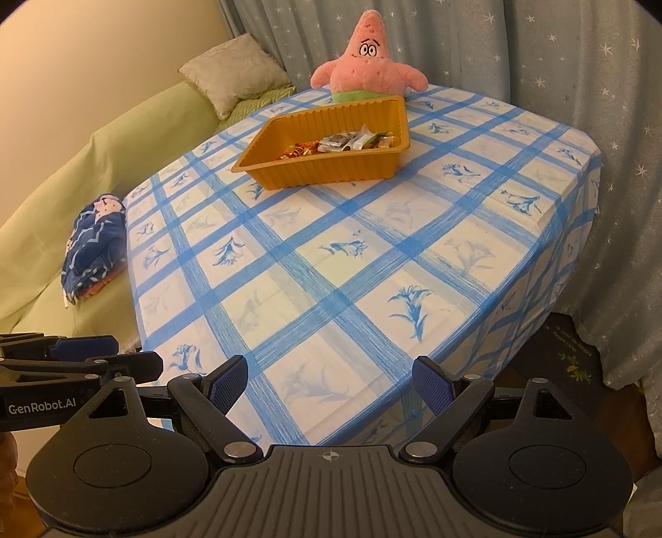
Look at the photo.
> Would you say point column 414, row 196 sits under 7 in away from the camera? (Y/N)
N.
> whether point column 115, row 342 is farther from the viewer than point column 190, row 53
(Y/N)
N.
> Less than 19 in from the camera: is that where point column 78, row 215 is? (Y/N)
N.
> How far would I have to move to get from point column 230, row 153 to point column 190, row 53 in a straight line? Answer in inches.
50.3 in or so.
